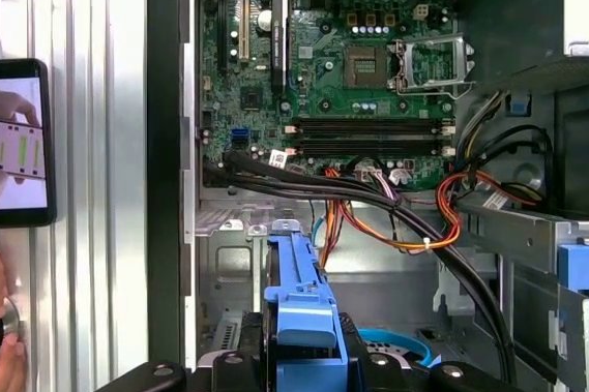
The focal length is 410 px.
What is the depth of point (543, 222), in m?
0.265
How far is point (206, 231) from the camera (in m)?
0.264
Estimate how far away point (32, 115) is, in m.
0.400
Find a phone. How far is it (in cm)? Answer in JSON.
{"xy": [7, 142], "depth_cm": 40.0}
